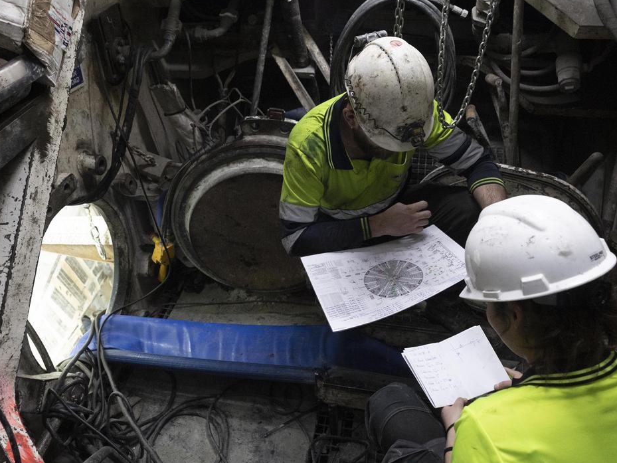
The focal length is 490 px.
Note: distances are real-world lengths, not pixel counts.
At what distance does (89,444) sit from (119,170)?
1.61 m

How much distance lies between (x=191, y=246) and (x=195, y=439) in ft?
3.80

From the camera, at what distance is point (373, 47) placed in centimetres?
209

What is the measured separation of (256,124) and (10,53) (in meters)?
1.56

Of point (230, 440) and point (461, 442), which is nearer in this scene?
point (461, 442)

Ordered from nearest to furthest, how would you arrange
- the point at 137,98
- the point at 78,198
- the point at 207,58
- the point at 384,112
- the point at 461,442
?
the point at 461,442 < the point at 384,112 < the point at 78,198 < the point at 137,98 < the point at 207,58

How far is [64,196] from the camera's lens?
243cm

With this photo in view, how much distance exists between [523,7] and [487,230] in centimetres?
177

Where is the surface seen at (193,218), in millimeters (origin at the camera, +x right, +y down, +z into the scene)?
(-717, -79, 3048)

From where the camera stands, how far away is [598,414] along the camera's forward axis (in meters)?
1.24

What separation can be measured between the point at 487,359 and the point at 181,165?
7.01 ft

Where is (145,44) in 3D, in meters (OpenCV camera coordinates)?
(-1.16, -1.34, 3.46)

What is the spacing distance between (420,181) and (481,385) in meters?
1.39

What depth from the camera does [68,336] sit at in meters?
4.14

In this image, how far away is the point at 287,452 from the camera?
9.17 ft

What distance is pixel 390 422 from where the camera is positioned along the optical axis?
201 cm

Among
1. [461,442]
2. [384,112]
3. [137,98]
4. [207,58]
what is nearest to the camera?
[461,442]

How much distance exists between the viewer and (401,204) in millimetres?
2392

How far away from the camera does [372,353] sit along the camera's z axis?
2650 mm

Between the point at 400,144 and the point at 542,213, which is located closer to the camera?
the point at 542,213

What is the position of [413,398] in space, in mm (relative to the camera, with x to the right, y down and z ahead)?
(445, 712, 2136)

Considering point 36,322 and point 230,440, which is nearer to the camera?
point 230,440

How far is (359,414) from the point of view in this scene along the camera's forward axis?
2.84 m
